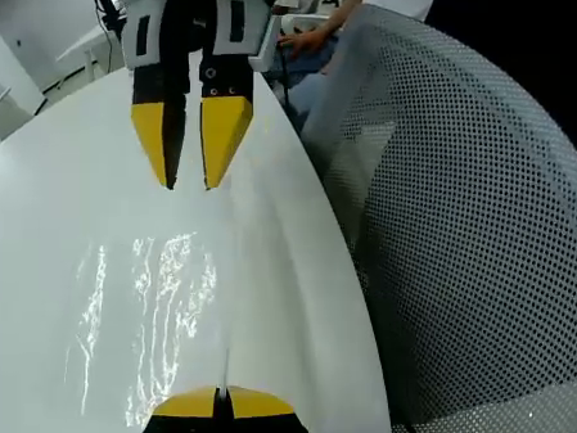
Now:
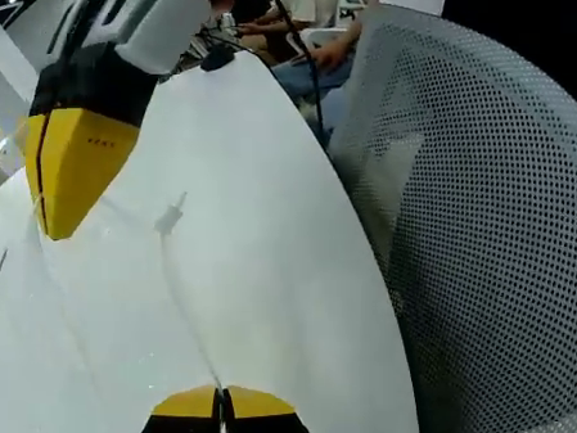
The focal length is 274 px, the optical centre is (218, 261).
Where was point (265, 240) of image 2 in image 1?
[239, 219]
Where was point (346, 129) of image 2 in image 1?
[320, 116]
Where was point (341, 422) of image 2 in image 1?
[313, 389]
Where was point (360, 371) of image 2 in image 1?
[329, 343]
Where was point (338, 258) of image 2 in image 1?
[308, 238]
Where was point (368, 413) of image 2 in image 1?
[338, 381]
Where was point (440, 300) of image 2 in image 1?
[405, 279]
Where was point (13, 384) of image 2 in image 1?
out of view
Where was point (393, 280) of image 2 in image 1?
[361, 260]
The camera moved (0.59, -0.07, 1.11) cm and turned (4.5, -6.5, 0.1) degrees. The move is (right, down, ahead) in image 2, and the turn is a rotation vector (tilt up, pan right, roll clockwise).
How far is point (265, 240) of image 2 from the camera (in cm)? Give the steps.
Same point in image 1: (239, 219)
Lens distortion: small
Without the rotation = (239, 219) rotated by (-4.5, 6.5, -0.1) degrees = (270, 240)
Parallax in x = 270 − 265 = 5 px, too small to triangulate
Estimated depth ≈ 22.6 cm
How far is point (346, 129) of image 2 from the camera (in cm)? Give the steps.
Same point in image 1: (320, 116)
Lens distortion: too large to triangulate
Estimated depth ≈ 21.6 cm
